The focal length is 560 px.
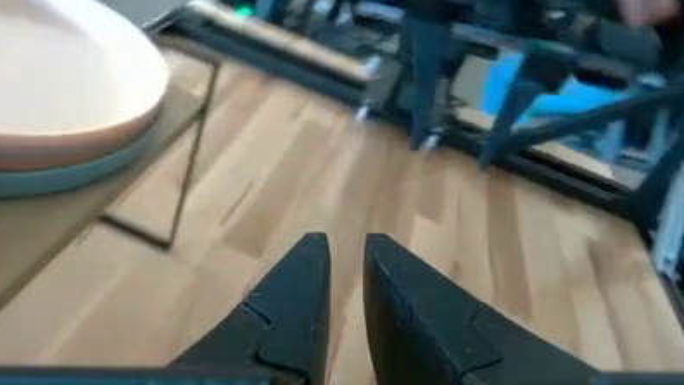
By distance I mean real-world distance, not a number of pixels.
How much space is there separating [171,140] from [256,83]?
446 millimetres

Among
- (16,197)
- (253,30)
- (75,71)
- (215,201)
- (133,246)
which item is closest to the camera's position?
(16,197)

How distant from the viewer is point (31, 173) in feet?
0.792

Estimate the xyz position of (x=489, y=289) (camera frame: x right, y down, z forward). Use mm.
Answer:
(147, 97, 583)

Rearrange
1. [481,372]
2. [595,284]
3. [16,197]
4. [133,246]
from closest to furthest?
1. [481,372]
2. [16,197]
3. [133,246]
4. [595,284]

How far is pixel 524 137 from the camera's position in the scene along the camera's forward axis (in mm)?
824

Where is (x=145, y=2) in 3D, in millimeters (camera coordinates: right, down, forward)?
(-1069, -1034, 2918)

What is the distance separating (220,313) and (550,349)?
0.395 metres

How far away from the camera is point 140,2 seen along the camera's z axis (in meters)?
2.900

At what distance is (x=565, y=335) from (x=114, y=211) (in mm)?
440

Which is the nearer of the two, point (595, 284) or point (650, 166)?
point (595, 284)

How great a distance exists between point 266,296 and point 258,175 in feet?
1.743

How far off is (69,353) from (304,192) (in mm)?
299

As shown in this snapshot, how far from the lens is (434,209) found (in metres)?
0.671

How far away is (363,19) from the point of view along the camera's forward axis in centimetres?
38.1

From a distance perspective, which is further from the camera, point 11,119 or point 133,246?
point 133,246

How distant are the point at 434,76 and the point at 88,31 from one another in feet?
0.724

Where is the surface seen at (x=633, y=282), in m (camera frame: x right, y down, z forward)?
(0.341, 0.105, 0.690)

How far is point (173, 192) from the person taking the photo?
52.8 centimetres

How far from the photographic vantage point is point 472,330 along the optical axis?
70 mm

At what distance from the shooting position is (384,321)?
87 millimetres

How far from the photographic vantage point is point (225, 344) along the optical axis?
0.063 metres
